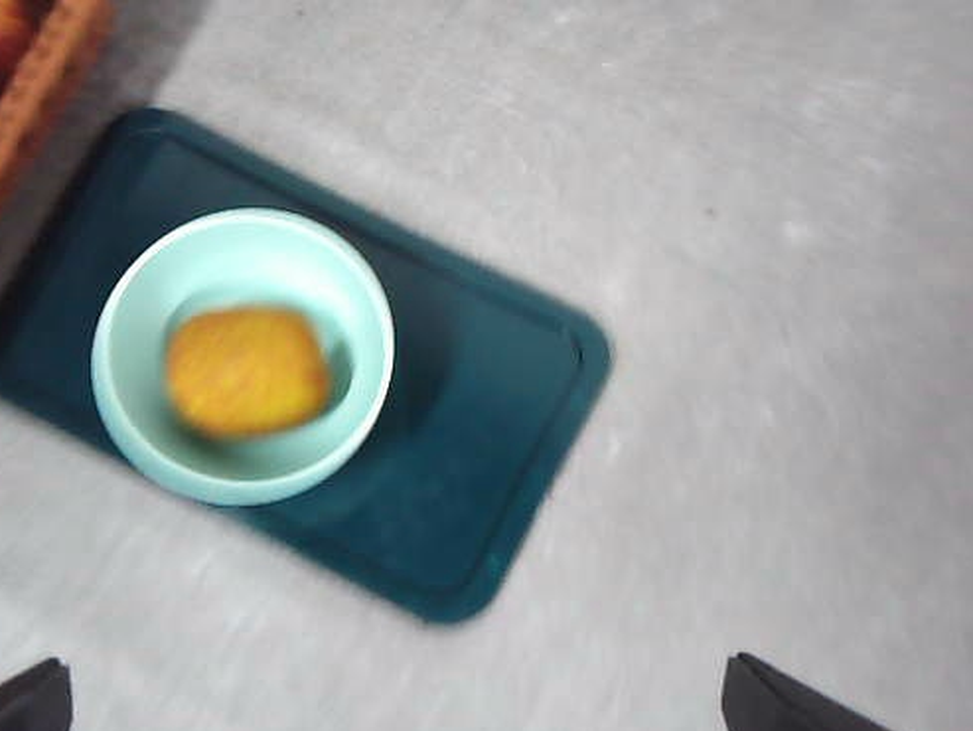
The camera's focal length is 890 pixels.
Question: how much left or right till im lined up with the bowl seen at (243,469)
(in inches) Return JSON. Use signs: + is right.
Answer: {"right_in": -2.5}

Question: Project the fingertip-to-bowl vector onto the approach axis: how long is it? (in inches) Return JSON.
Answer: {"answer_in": 9.6}

